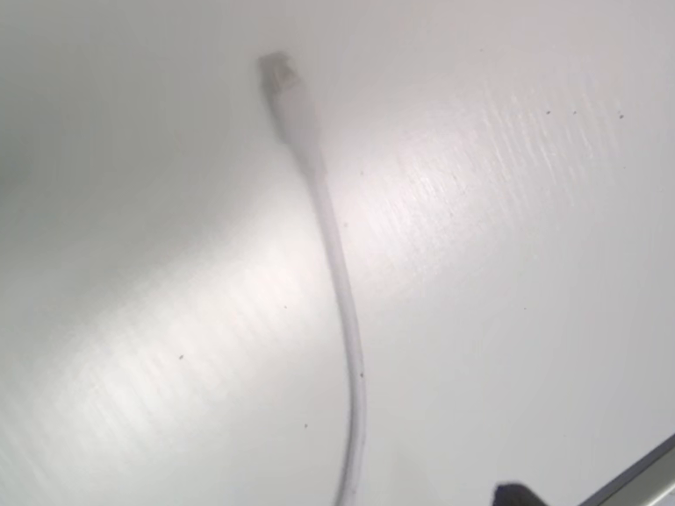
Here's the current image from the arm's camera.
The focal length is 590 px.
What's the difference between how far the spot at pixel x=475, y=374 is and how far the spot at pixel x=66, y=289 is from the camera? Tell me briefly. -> Roughly 56 mm farther from the camera.
